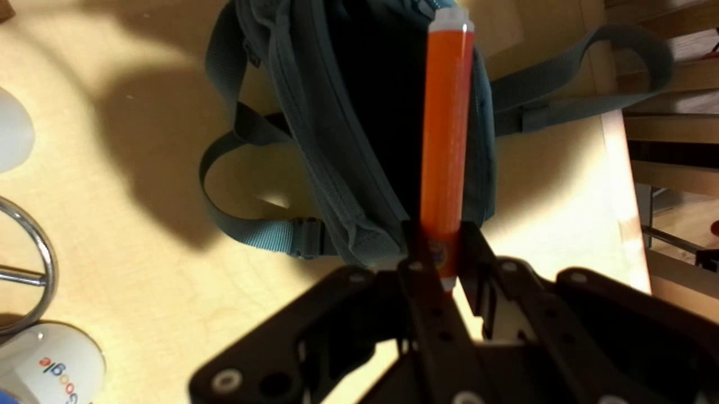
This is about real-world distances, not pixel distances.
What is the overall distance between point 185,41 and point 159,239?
170 mm

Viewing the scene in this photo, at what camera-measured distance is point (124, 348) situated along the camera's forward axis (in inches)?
15.37

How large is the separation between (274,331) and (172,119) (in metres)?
0.301

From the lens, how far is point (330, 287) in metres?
0.115

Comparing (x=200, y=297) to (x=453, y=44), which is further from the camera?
(x=200, y=297)

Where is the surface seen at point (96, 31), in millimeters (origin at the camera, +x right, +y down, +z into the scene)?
(-212, -137, 329)

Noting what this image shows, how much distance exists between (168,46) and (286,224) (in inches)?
6.79

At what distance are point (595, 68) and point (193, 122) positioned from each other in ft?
1.093

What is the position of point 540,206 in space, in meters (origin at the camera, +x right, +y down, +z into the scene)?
(0.156, 0.002, 0.362)

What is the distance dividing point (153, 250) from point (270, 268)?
10.5 centimetres

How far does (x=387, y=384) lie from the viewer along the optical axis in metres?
0.085

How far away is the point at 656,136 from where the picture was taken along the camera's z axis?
0.395m

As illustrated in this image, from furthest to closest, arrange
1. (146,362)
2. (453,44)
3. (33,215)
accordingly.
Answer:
(146,362)
(33,215)
(453,44)

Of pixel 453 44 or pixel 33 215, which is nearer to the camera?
pixel 453 44

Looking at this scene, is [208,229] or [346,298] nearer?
[346,298]

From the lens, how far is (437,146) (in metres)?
0.149

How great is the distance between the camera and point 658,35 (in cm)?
35.0

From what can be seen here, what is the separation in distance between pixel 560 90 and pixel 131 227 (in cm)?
38.4

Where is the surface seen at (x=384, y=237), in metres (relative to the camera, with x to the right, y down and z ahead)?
(0.012, 0.019, 0.226)

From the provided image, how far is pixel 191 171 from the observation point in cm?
35.4

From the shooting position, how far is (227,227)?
31.0 cm

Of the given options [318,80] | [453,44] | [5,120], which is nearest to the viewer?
[453,44]

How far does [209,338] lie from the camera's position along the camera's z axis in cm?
39.0
